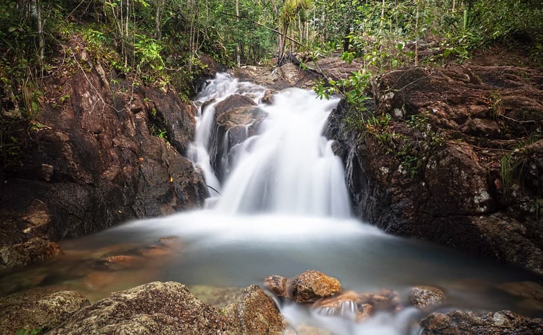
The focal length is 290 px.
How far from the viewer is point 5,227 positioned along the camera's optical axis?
4.26 m

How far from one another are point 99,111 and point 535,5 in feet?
32.5

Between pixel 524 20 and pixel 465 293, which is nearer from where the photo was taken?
pixel 465 293

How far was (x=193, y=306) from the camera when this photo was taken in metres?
2.21

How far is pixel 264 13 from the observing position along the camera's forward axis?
20.3 m

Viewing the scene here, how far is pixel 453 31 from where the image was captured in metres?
7.20

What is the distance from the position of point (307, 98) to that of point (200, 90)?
14.2 ft

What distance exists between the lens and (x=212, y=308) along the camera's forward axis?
90.2 inches

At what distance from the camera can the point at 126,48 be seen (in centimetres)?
786

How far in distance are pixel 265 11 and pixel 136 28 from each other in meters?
13.7

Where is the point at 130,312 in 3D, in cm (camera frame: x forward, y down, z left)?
(199, 99, 96)

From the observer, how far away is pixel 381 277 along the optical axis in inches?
163

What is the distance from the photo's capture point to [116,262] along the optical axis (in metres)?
4.23

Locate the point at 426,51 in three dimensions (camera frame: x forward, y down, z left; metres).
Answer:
(8.09, -3.21, -4.30)

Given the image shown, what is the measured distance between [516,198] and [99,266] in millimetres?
5911

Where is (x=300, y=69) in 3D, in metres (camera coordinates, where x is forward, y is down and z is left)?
(14.80, -4.98, -1.48)

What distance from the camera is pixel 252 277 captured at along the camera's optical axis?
415 cm

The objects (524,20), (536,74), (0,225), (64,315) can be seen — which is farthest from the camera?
(524,20)

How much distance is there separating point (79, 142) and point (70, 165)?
0.51 metres

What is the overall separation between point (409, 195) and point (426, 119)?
1.38 metres

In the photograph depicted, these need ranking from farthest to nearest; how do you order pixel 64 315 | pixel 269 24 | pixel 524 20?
pixel 269 24 → pixel 524 20 → pixel 64 315

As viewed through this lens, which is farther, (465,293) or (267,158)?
(267,158)

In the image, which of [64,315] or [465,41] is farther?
[465,41]
